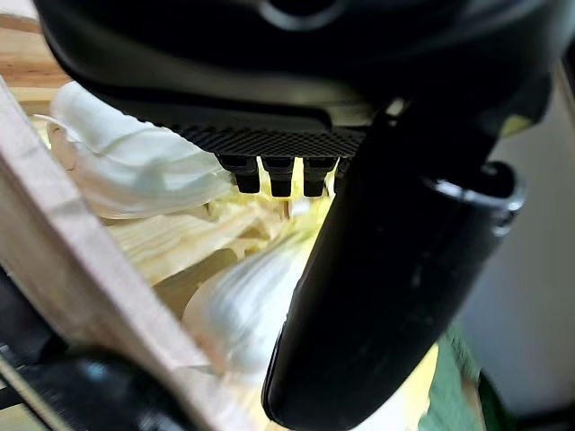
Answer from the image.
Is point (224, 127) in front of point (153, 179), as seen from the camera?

Yes.

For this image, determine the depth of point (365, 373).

64 millimetres.

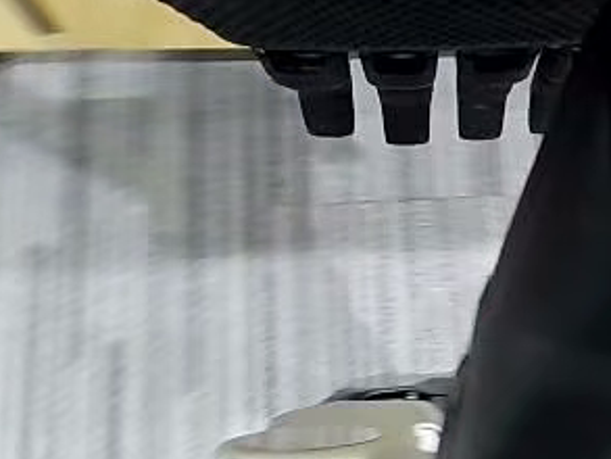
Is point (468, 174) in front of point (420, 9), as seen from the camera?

No.

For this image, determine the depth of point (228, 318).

644 millimetres.

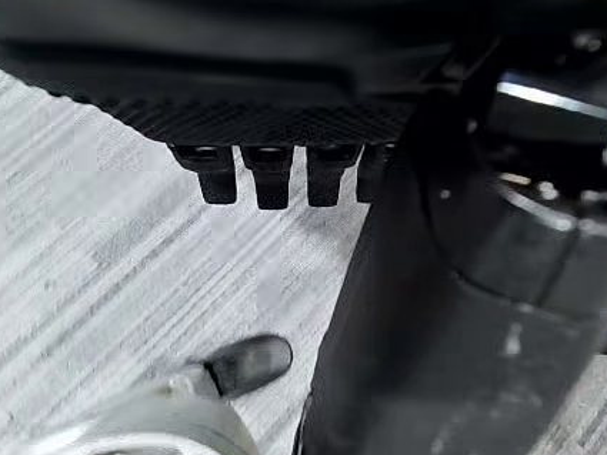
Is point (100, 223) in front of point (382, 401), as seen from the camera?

No.

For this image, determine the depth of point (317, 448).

74 millimetres.

